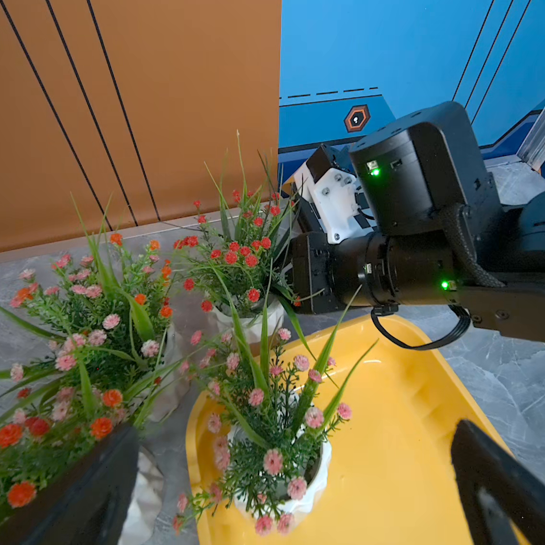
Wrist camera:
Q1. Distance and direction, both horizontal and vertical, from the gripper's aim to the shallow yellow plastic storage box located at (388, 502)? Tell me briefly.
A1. Approximately 8.6 centimeters to the right and 24.0 centimeters down.

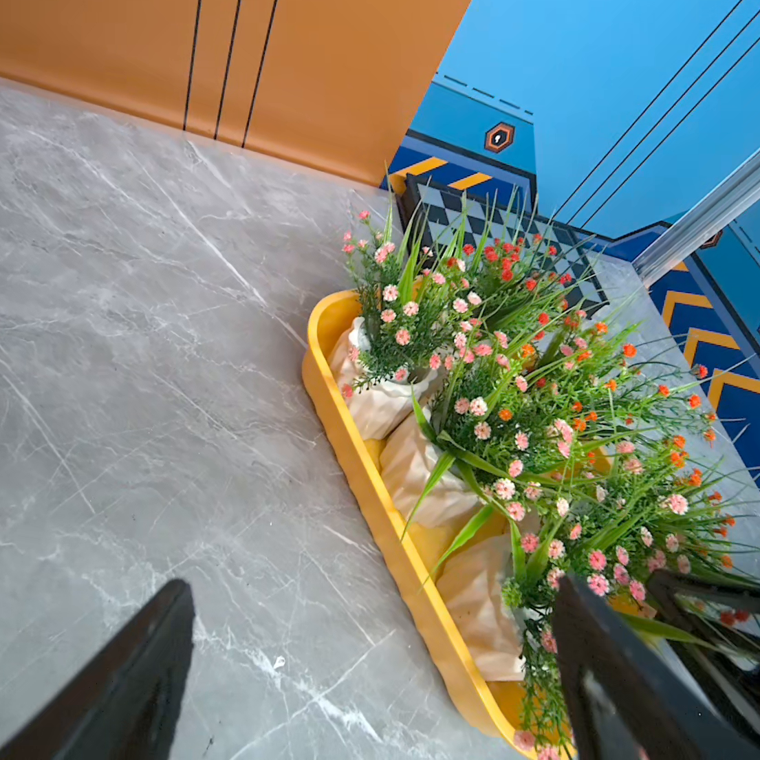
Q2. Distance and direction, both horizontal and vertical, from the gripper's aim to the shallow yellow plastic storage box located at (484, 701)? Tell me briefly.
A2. Approximately 6.7 centimeters to the right and 22.6 centimeters down.

